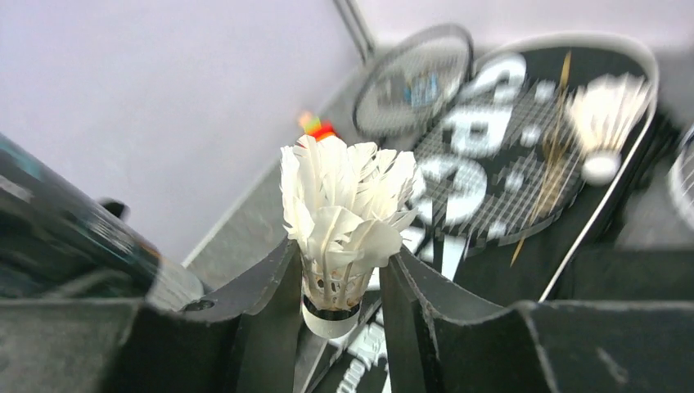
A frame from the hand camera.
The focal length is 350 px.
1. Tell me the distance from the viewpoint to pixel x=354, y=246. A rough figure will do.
0.11 m
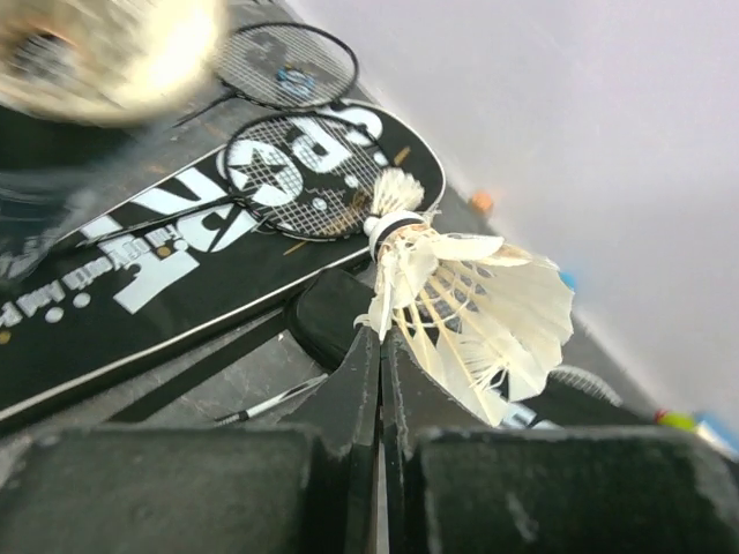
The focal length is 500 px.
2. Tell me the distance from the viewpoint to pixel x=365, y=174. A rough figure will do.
0.67 m
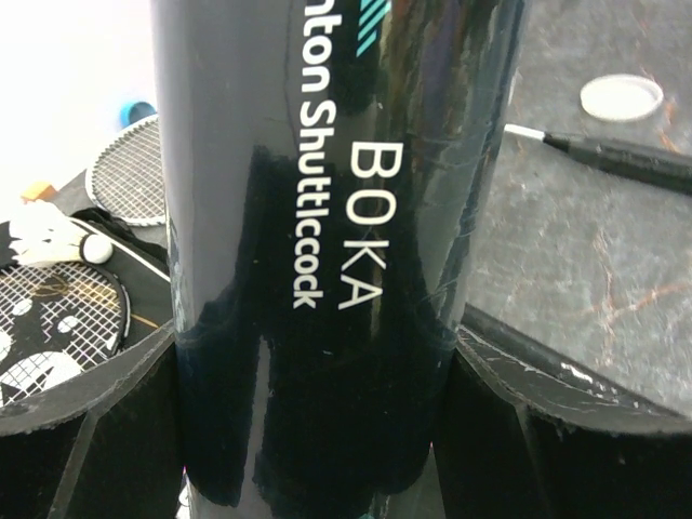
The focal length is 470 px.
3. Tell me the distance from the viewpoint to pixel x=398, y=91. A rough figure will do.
0.07 m
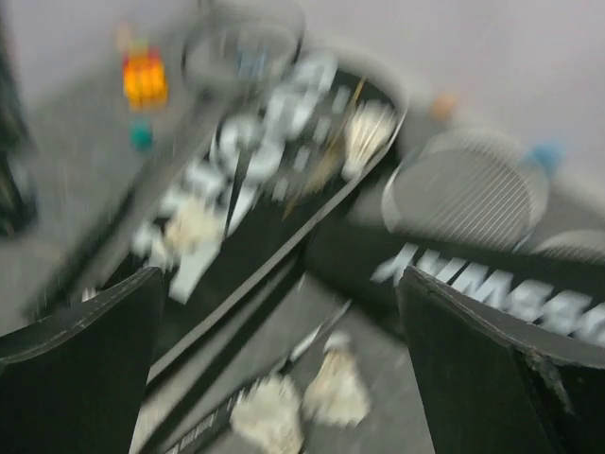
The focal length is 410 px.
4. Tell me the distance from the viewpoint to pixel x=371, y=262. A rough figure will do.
0.50 m
